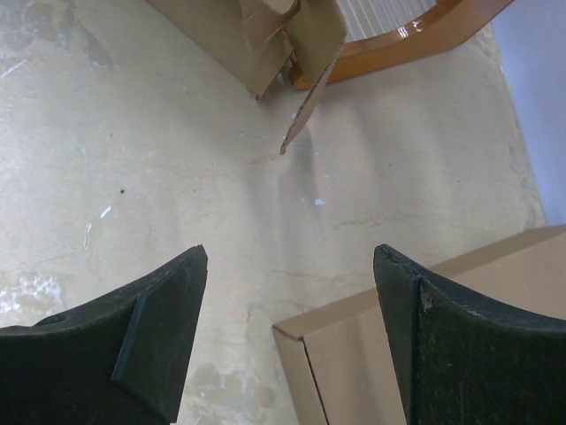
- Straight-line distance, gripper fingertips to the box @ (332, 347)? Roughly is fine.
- 0.08 m.
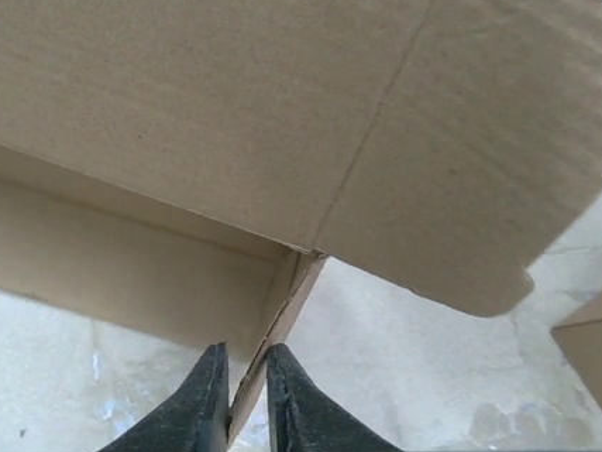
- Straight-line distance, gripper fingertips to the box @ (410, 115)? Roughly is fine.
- 0.07 m.
